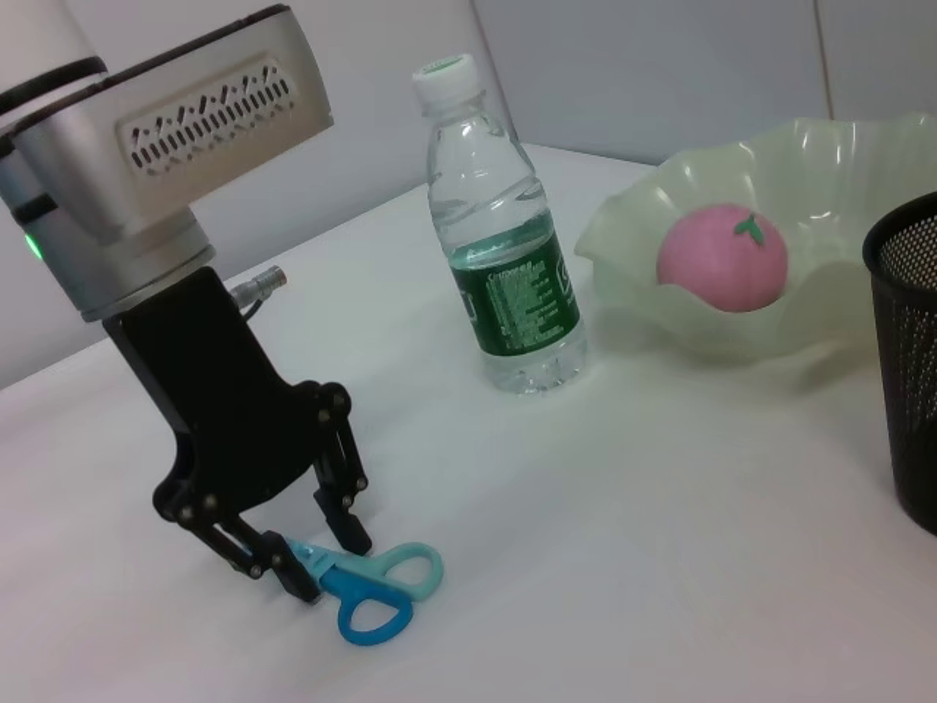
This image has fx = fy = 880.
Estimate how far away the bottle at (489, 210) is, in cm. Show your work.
True size ≈ 17.7 cm
Opposite edges: (439, 60), (548, 387)
Size in the image = sqrt((548 - 439)^2 + (387 - 60)^2) = 345 px
Distance from the camera = focal length * true size / size in the image = 880 * 17.7 / 345 = 45.1 cm
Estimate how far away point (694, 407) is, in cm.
43.1
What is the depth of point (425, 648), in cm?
35.3
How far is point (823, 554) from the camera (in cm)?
33.0
